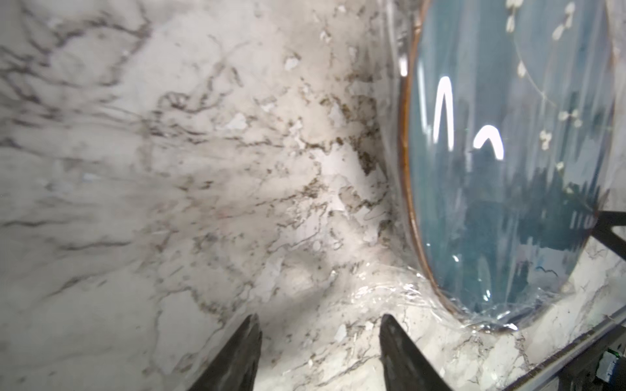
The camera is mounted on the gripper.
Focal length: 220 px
1. Where is the plastic wrap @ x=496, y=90 left-right relative to the gripper fingers, and how far?
96 millimetres right
2. The plastic wrap: how far in front of the fingers, along the direction the hand points?
66 millimetres
3. In the gripper's frame of reference, is the plastic wrap up or down from the jaws' axis, and how much?
84 millimetres up
